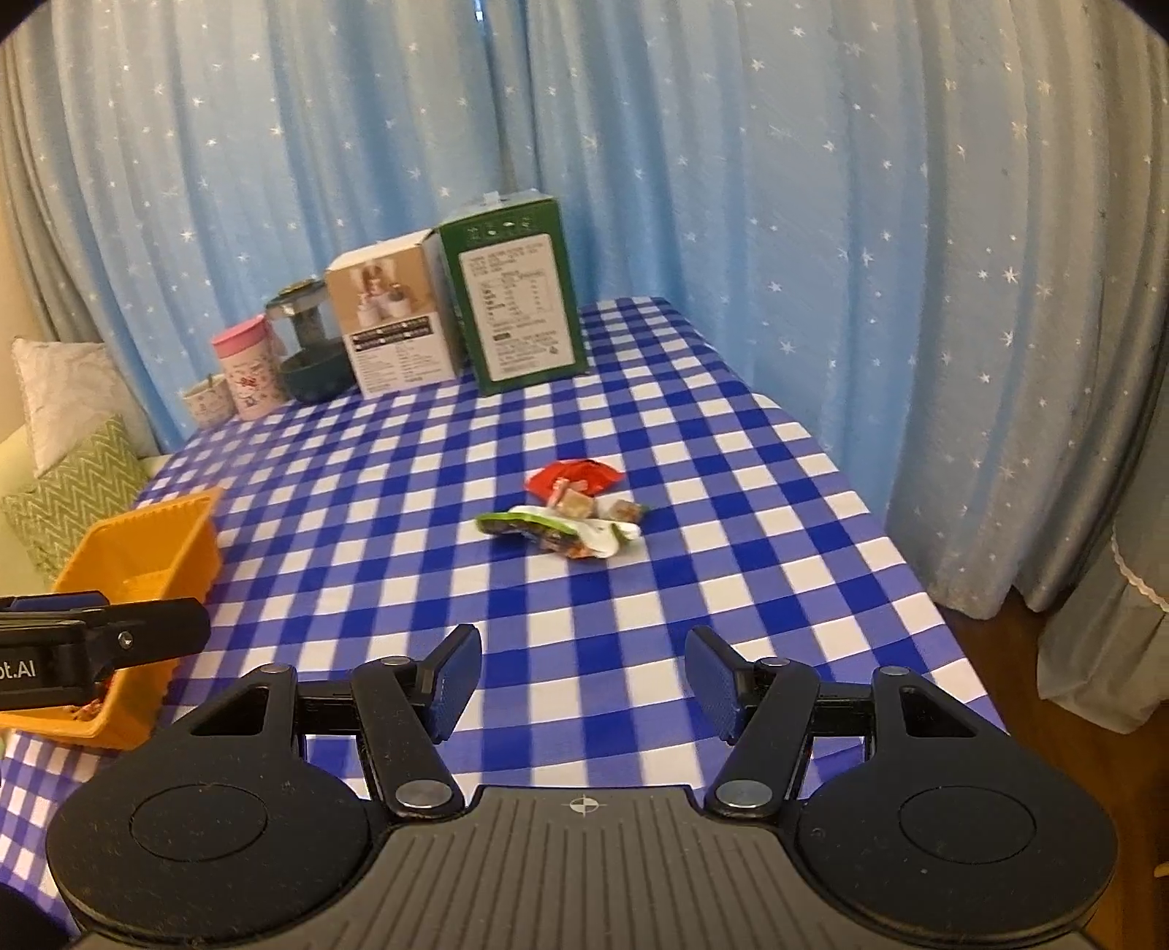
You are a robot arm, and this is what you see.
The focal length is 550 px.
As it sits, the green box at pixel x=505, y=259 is 19.9 centimetres tall.
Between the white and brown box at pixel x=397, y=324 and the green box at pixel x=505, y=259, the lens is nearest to the green box.
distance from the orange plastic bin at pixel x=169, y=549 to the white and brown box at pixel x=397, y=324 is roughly 37.3 centimetres
